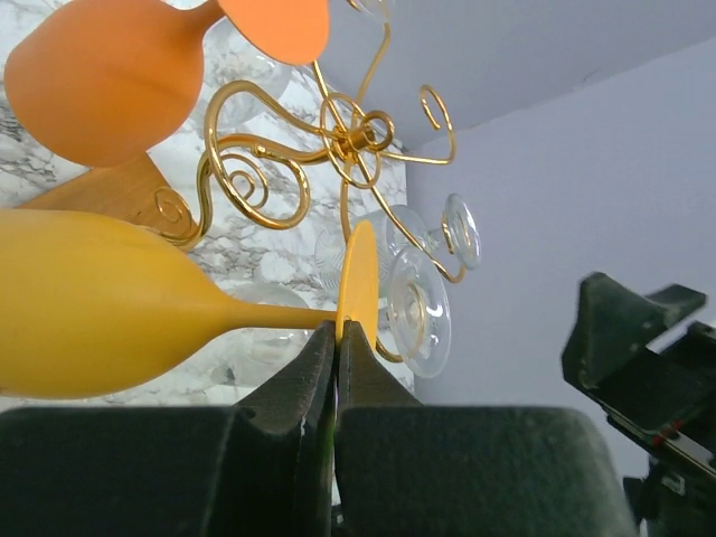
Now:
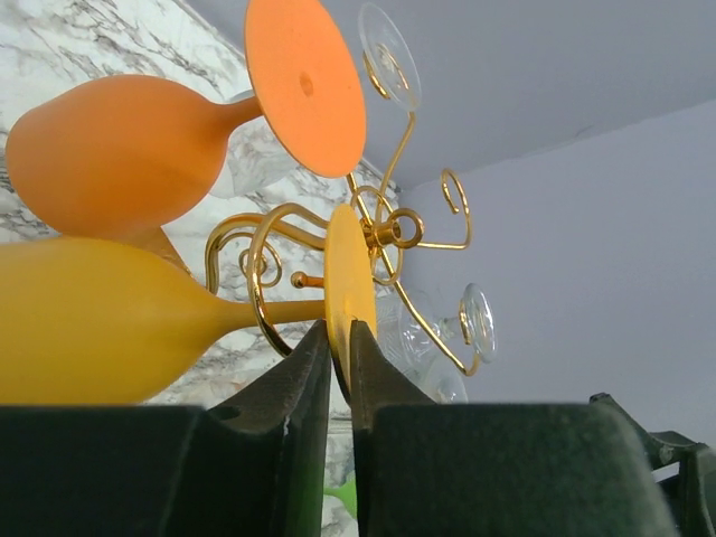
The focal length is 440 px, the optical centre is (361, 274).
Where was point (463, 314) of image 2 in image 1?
[446, 225]
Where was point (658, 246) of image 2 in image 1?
[667, 186]
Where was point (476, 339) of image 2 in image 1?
[459, 248]
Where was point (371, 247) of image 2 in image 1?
[347, 153]
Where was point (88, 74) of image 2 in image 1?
hidden
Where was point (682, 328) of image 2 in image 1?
[691, 267]
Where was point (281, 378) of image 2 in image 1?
on the gripper
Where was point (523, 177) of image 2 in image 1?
[528, 126]
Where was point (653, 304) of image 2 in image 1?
[662, 245]
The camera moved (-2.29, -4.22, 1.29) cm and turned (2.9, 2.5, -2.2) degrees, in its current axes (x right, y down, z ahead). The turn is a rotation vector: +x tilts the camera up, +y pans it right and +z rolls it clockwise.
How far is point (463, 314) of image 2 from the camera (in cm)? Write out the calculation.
Match in image 1: (446, 225)
Lens distortion: small
With the camera's turn undone = (446, 225) rotated by (-2.9, -2.5, 2.2) degrees = (427, 251)
Shift in y = 251 - 314 = -63 px
Pixels from centre = 251 - 274 = -23 px
Depth = (focal length * move down - pixels from centre * move ahead) / shift = (440 * (-4.22) - (-23) * 1.29) / (-63) = (-1856.8 - (-29.67)) / (-63) = -1827.13 / (-63) = 29.0 cm
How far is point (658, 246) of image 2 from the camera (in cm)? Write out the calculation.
Match in image 1: (667, 186)
Lens distortion: small
With the camera's turn undone = (667, 186) rotated by (-2.9, -2.5, 2.2) degrees = (640, 222)
Shift in y = 222 - 246 = -24 px
Pixels from centre = 222 - 274 = -52 px
Depth = (focal length * move down - pixels from centre * move ahead) / shift = (440 * (-4.22) - (-52) * 1.29) / (-24) = (-1856.8 - (-67.08)) / (-24) = -1789.72 / (-24) = 74.6 cm
